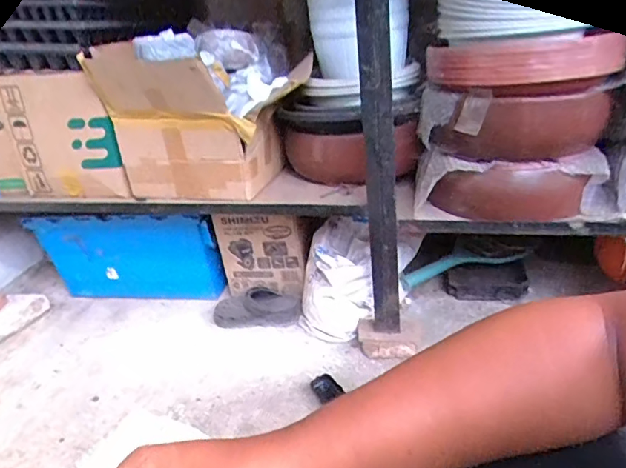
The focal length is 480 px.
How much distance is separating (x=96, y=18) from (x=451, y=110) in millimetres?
764

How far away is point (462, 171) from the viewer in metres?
0.93

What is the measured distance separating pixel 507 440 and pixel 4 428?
45.52 inches

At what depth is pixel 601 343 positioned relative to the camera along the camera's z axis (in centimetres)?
32.1

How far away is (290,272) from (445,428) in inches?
39.40

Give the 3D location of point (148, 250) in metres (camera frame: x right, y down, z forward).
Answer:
(-0.465, 0.047, 1.370)

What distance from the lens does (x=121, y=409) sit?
1078 millimetres

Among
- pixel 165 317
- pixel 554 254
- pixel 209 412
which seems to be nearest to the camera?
pixel 209 412

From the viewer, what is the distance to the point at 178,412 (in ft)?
3.42

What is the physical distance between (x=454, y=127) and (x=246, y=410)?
28.26 inches

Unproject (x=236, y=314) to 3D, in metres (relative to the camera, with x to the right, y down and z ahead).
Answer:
(-0.199, 0.209, 1.254)

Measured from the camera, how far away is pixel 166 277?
1.42 m

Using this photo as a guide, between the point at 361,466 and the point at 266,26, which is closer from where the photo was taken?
the point at 361,466

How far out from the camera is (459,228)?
0.95 m

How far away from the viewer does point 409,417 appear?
308 millimetres

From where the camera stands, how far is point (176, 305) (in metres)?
1.41

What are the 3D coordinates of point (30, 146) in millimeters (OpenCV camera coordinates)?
(-680, -211, 1163)

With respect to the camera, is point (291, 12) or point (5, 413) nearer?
point (5, 413)

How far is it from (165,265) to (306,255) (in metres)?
0.43

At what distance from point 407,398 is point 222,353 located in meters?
0.93

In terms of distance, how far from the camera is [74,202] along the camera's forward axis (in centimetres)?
119.5

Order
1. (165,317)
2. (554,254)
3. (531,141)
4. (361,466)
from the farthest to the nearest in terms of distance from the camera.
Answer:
(165,317), (554,254), (531,141), (361,466)

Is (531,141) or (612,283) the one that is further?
(612,283)
